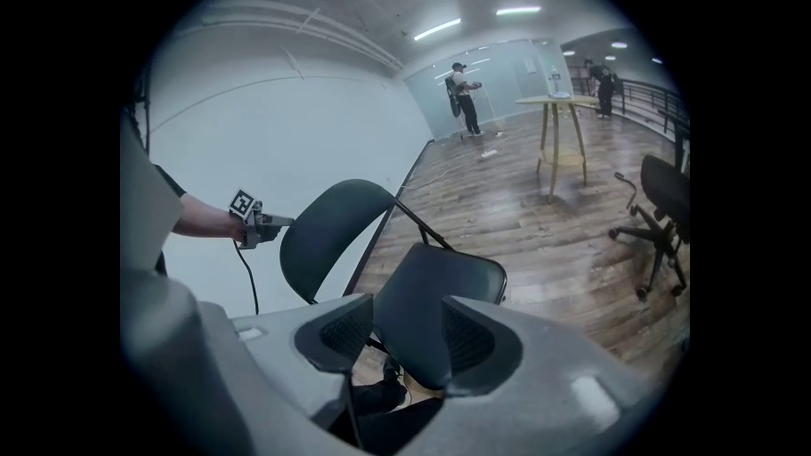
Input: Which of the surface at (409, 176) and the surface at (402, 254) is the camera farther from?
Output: The surface at (409, 176).
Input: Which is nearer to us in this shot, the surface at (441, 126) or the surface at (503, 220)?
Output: The surface at (503, 220).
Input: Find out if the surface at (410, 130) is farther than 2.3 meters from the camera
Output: Yes.
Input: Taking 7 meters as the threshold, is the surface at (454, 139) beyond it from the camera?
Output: No.
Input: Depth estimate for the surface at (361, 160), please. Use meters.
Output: About 1.50 meters.
